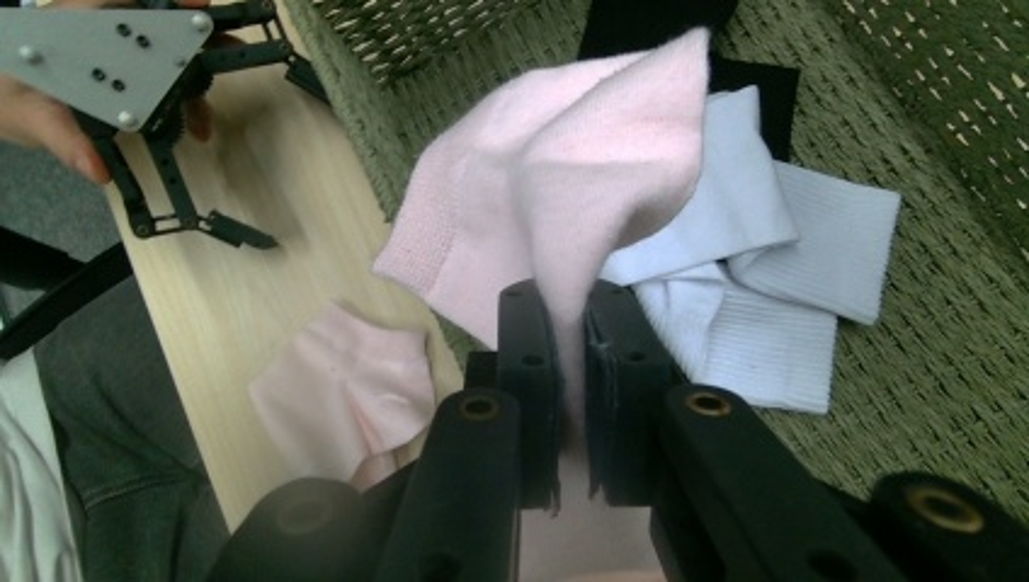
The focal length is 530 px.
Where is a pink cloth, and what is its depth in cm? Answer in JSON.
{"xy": [340, 394], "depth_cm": 29.6}
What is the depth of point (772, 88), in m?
0.283
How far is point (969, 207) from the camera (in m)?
0.263
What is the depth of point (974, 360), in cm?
25.4
